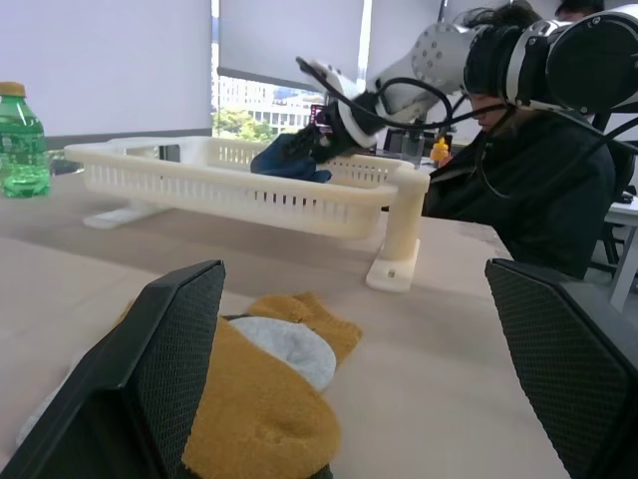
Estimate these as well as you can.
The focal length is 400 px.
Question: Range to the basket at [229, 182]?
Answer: 339 millimeters

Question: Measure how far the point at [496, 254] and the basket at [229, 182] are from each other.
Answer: 326 millimeters

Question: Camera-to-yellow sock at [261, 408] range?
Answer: 187 millimeters

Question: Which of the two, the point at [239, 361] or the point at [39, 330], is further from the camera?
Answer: the point at [39, 330]

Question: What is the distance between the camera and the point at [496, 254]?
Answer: 470 millimeters

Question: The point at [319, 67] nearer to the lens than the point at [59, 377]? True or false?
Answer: false

